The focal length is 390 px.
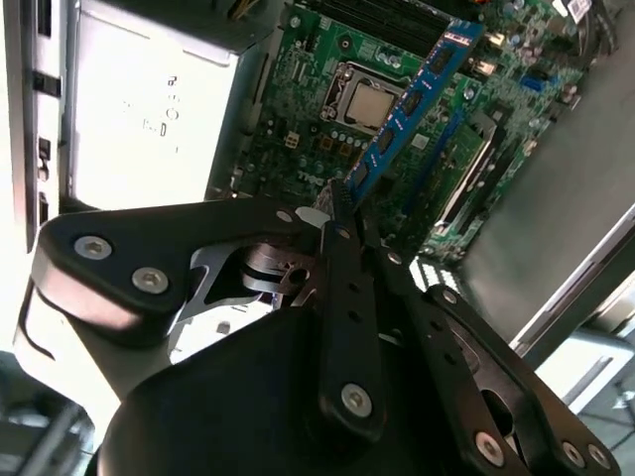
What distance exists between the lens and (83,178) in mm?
230

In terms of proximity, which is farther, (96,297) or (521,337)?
(521,337)

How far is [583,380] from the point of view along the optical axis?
0.507m

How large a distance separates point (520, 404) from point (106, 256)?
0.322ft

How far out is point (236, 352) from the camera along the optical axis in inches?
2.86

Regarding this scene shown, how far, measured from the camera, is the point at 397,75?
329 millimetres

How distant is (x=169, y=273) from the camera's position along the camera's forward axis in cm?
7.9

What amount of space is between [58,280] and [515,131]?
14.68 inches

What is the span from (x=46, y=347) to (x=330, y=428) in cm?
6.2

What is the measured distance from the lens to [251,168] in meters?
0.376

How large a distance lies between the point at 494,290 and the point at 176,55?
31.7 centimetres

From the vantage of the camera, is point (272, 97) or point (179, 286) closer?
point (179, 286)

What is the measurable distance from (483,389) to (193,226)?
0.085 meters

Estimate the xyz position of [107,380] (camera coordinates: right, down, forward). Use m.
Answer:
(-0.036, 0.025, 0.067)

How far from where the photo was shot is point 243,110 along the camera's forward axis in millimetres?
331

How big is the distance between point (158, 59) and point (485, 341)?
7.58 inches

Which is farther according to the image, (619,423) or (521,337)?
(619,423)

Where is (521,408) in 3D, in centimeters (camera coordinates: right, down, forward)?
(4.9, 4.1, 9.3)

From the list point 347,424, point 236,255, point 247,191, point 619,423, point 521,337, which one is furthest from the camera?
point 619,423

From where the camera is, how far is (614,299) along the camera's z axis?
0.465m

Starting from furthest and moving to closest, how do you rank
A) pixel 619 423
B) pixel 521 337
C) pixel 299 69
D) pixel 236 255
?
pixel 619 423 → pixel 299 69 → pixel 521 337 → pixel 236 255

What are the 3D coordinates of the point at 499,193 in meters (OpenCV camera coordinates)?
(0.179, -0.040, 0.383)

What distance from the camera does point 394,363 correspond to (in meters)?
0.089
